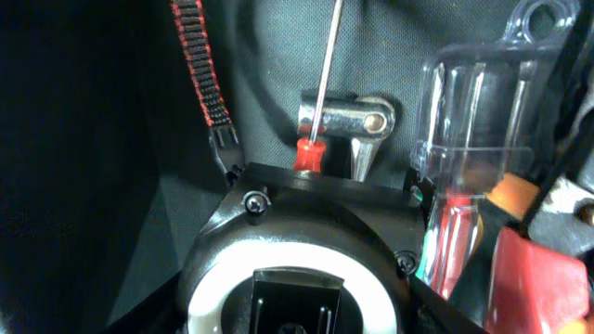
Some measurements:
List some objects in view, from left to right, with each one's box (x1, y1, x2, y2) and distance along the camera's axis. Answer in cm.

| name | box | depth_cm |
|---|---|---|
| black red strap | [171, 0, 244, 185] | 10.7 |
| orange plastic object | [294, 137, 327, 173] | 11.3 |
| red screwdriver | [294, 0, 343, 173] | 11.1 |
| clear plastic case | [411, 0, 579, 299] | 11.2 |
| orange plastic object | [484, 227, 589, 334] | 7.6 |
| orange plastic object | [486, 173, 538, 220] | 9.1 |

